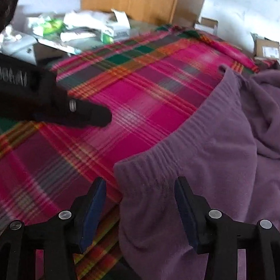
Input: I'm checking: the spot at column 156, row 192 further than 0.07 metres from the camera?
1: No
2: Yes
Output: 2: Yes
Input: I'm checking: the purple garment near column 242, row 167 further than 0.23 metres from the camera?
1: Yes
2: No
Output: 2: No
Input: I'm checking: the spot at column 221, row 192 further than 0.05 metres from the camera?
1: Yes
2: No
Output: 1: Yes
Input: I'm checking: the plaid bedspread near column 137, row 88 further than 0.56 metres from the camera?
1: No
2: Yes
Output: 1: No
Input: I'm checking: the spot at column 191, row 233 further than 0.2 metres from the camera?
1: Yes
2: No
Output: 2: No
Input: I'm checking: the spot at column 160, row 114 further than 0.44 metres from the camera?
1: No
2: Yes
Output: 1: No
